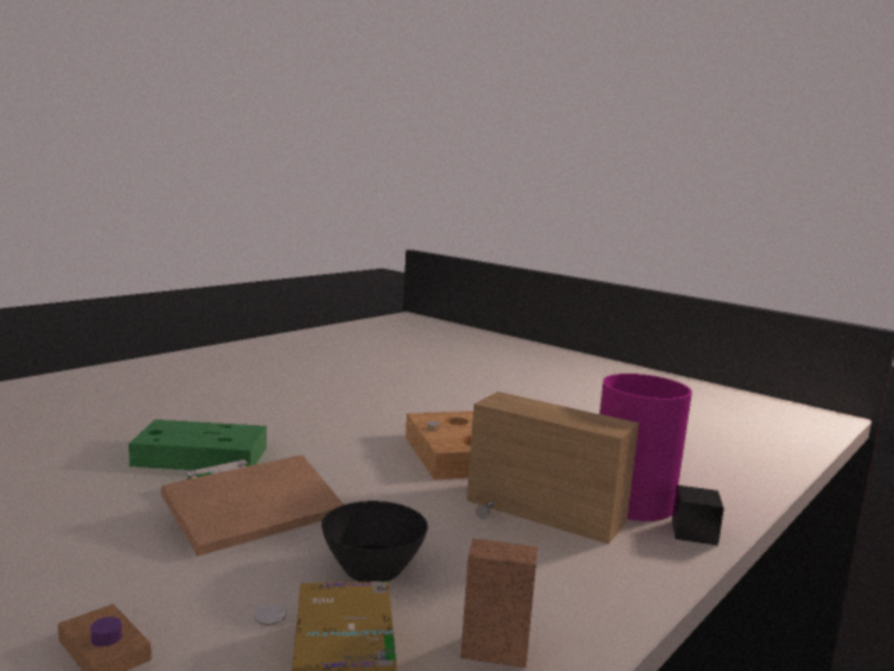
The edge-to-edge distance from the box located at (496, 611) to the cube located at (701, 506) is 24.5 centimeters.
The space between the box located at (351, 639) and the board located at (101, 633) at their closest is 9.9 centimeters.
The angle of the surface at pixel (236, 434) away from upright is 89 degrees.
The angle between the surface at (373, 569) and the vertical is 29 degrees.
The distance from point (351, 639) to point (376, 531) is 18.7 centimeters.
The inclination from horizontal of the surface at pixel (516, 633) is 90 degrees.
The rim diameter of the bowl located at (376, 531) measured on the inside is 8.8 centimeters.
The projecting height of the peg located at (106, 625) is 1.0 centimeters.
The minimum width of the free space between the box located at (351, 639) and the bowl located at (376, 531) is 3.5 centimeters.
